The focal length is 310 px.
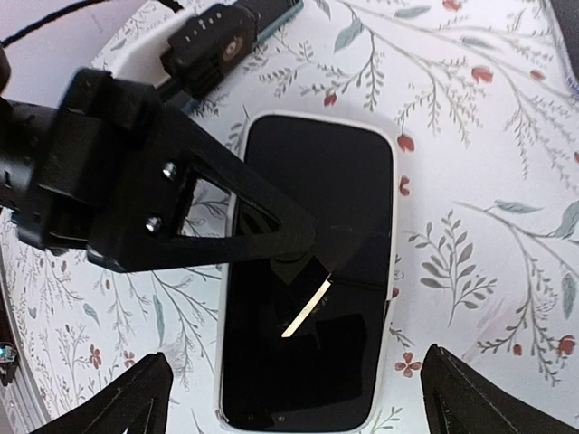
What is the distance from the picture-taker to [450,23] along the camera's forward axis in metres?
0.171

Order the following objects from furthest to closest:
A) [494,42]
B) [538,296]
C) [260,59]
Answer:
1. [260,59]
2. [494,42]
3. [538,296]

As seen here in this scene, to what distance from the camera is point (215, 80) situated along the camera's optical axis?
0.482 ft

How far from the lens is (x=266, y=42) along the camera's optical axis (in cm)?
22.2

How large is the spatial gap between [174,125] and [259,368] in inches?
4.10

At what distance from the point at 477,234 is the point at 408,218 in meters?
0.038

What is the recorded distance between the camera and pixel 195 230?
0.638ft

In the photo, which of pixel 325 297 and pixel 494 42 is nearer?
pixel 325 297

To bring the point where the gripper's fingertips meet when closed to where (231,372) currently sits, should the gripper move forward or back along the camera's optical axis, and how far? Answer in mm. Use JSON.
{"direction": "forward", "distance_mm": 24}

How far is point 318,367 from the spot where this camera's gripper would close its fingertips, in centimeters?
3.4

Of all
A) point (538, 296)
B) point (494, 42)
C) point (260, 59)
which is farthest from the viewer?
point (260, 59)

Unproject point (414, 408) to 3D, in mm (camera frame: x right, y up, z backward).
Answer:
(62, -96, -124)

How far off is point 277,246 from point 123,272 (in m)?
0.059

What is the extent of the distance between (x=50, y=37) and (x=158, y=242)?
0.471m

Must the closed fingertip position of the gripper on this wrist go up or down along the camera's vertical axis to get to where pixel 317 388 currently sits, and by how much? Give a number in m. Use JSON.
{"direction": "down", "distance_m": 0.023}

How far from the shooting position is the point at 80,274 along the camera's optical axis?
22.8 cm

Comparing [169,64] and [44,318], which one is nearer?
[169,64]

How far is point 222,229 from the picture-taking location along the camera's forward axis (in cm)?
18.7

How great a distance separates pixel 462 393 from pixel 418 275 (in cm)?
7.8

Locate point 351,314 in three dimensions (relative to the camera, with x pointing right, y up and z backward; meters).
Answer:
(0.026, -0.043, -0.128)

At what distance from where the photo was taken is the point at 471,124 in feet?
0.496

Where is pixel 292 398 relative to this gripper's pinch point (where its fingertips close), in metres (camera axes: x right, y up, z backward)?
(-0.001, -0.027, -0.024)

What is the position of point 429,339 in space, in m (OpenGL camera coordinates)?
(0.068, -0.061, -0.132)

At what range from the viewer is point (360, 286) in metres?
0.131

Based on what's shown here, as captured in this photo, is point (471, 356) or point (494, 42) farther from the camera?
point (494, 42)

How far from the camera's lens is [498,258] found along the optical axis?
0.130 metres

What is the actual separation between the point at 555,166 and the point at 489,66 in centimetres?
7.7
